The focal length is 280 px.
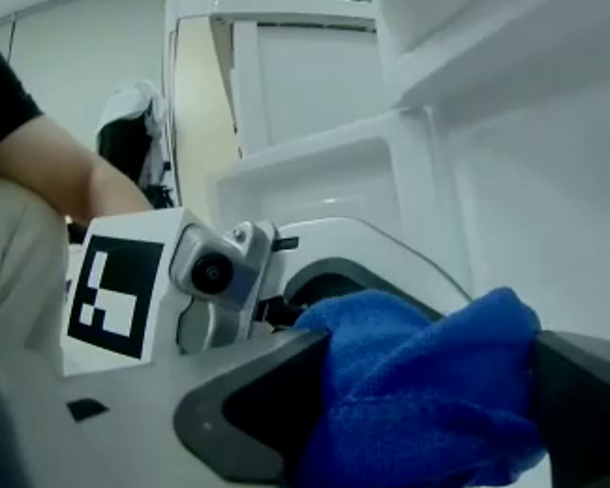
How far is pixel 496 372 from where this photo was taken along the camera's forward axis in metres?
0.07

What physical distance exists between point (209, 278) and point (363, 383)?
0.08 metres

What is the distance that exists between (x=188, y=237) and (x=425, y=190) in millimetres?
157

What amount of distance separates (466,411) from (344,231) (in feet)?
0.27

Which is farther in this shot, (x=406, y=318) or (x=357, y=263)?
(x=357, y=263)

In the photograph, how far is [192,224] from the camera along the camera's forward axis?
5.34 inches

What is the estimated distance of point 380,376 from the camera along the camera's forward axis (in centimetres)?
6.8

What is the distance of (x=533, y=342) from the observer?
2.59 inches

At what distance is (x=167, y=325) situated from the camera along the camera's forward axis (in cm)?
12.5

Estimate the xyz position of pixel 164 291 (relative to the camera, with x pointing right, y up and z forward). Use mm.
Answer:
(-59, -20, 123)

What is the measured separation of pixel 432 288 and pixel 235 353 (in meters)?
0.07

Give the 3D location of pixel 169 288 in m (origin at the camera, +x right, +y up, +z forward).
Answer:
(-0.056, -0.019, 0.124)

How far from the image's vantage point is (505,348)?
0.220 ft

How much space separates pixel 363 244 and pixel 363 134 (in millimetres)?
137

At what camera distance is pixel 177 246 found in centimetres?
13.0

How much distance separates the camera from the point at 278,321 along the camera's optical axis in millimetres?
132

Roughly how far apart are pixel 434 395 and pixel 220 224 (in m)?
0.35

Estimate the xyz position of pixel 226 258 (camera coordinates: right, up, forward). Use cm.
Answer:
(-3.3, -0.6, 12.6)

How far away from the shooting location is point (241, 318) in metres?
0.13
